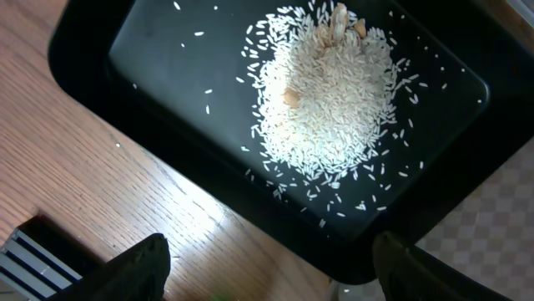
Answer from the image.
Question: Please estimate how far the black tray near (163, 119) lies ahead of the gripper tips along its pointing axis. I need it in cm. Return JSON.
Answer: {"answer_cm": 13.2}

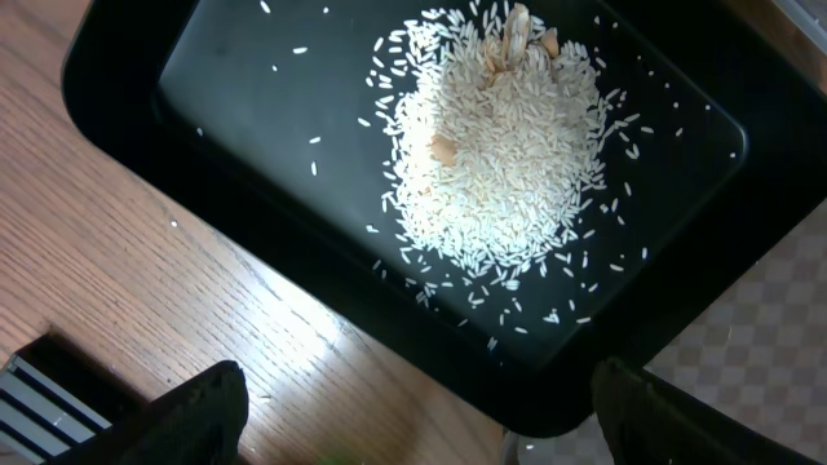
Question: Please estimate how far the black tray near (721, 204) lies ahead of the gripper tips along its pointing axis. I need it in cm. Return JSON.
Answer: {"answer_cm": 11.6}

